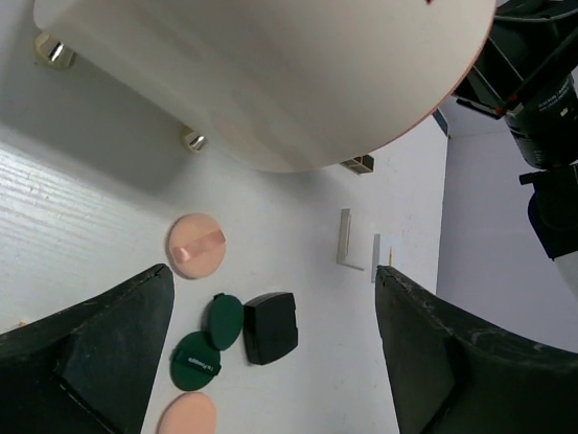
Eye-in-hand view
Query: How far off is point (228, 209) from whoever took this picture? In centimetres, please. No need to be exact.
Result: 41 centimetres.
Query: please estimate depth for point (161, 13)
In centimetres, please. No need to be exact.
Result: 18 centimetres.
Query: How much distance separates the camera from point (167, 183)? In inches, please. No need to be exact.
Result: 14 inches.
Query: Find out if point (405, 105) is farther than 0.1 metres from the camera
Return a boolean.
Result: True
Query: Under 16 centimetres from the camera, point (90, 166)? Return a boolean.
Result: False
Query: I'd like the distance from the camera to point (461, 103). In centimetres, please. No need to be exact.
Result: 35 centimetres.
